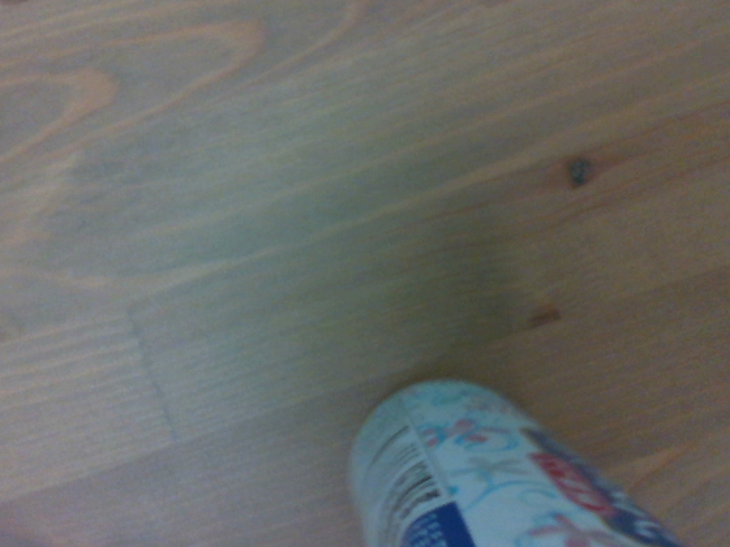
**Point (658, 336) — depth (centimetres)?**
Roughly 23.0 centimeters.

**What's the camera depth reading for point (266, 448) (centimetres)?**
Estimated at 23.1 centimeters.

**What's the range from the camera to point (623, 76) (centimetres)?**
22.5 centimeters from the camera.

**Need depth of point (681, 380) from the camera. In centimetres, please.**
23.1 centimeters from the camera.

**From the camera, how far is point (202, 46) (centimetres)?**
The camera is 22.4 centimeters from point (202, 46).

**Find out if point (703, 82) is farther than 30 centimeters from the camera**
no

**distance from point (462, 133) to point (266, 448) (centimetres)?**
Roughly 10.7 centimeters.

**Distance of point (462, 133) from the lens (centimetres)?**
It's 22.6 centimeters away.

